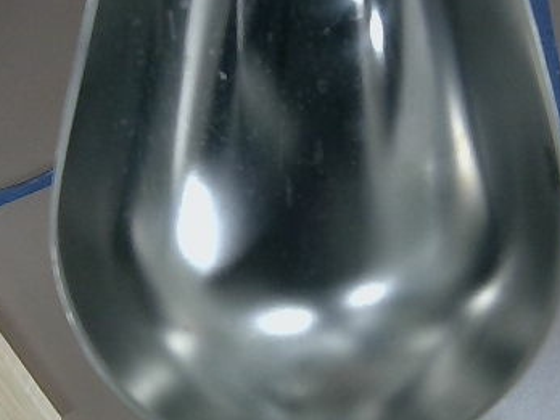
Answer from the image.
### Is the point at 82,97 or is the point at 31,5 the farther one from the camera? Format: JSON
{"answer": "point at 31,5"}

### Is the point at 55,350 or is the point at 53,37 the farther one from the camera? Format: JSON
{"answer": "point at 55,350"}

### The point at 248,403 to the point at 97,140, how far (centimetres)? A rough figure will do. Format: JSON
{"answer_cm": 6}

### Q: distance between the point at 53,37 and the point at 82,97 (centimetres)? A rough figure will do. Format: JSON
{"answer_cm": 22}

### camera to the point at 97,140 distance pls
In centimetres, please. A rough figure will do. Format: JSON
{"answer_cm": 15}

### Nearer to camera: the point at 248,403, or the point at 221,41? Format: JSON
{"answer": "point at 248,403"}

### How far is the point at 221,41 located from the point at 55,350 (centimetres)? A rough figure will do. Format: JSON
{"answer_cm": 32}

